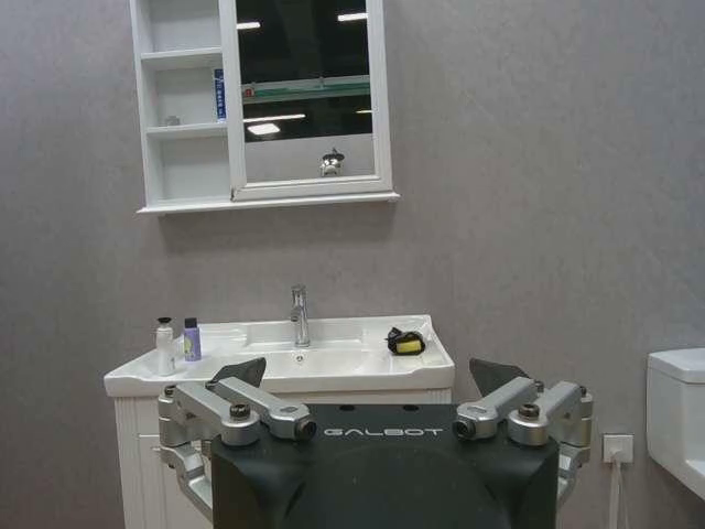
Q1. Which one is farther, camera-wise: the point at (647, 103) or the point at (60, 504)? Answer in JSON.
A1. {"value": "point at (60, 504)"}

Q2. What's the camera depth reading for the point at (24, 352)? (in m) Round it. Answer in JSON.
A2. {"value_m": 1.5}

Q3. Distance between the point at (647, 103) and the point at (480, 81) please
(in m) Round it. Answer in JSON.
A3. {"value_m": 0.5}

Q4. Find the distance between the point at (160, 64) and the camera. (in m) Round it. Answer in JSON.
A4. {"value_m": 1.3}

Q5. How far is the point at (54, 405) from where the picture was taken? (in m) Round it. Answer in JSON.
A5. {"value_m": 1.5}

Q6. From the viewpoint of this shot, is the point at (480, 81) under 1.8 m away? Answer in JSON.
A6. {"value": true}

